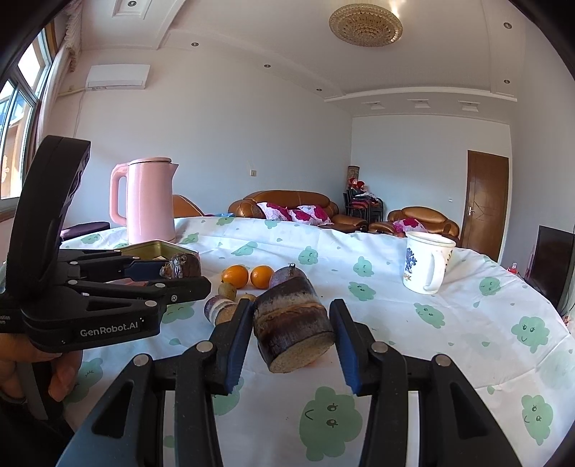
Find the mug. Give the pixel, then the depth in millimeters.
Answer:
[426, 266], 317 millimeters

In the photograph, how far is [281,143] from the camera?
128.69 inches

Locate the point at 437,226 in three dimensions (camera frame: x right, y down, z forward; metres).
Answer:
(2.428, -0.348, 3.054)

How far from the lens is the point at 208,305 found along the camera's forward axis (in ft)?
0.718

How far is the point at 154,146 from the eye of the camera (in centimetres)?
202.6

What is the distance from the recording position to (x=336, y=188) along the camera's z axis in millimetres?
4424

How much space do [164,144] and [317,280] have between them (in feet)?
8.689

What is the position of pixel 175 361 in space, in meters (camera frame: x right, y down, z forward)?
(-0.044, 0.044, 0.069)

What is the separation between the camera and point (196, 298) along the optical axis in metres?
0.154

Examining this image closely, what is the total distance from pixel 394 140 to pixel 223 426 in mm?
4880

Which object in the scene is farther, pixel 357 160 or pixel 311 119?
pixel 357 160

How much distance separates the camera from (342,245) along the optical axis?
0.483m

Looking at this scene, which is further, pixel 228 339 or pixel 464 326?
pixel 464 326

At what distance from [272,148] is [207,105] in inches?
48.69

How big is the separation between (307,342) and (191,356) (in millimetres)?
48

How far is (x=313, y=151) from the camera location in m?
3.790

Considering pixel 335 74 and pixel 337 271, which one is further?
pixel 335 74

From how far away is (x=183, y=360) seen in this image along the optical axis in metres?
0.064
